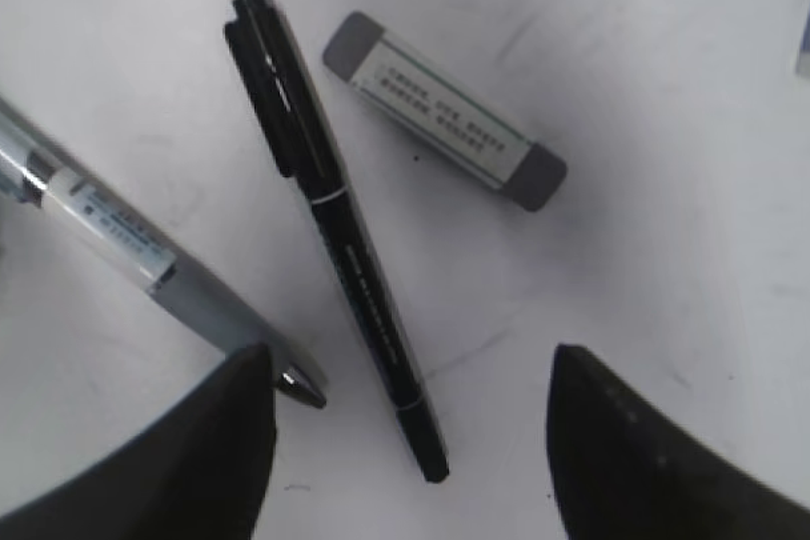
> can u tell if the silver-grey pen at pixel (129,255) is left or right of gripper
Looks like left.
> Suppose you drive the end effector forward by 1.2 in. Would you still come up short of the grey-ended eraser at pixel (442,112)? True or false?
True
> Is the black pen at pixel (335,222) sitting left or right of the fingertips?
I'd say left.
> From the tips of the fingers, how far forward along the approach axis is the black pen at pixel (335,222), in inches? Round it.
Approx. 2 in.
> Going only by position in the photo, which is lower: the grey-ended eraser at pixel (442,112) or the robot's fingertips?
In the photo, the robot's fingertips appear lower than the grey-ended eraser at pixel (442,112).
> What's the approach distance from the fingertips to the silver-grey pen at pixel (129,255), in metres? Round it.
The silver-grey pen at pixel (129,255) is 0.05 m ahead.
